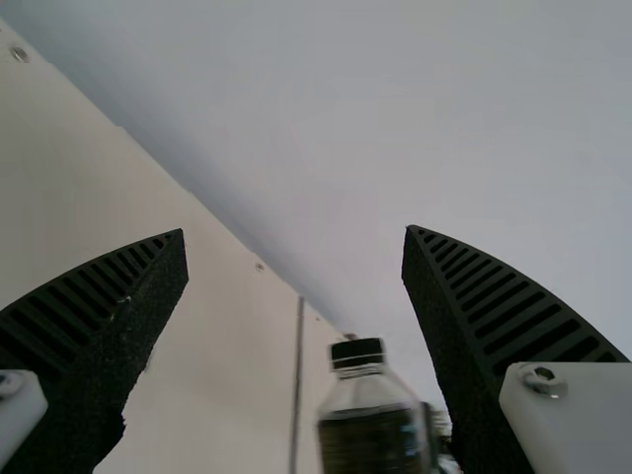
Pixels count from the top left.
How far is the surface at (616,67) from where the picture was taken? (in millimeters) Depth: 447 millimeters.
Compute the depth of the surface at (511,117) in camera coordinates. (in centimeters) The depth is 50.5 centimeters.
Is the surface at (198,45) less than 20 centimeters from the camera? no
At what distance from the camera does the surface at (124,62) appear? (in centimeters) About 43.3 centimeters.
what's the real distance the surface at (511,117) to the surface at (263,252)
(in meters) The distance is about 0.471 meters.
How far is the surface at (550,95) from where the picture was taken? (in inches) Somewhere near 18.8 inches.
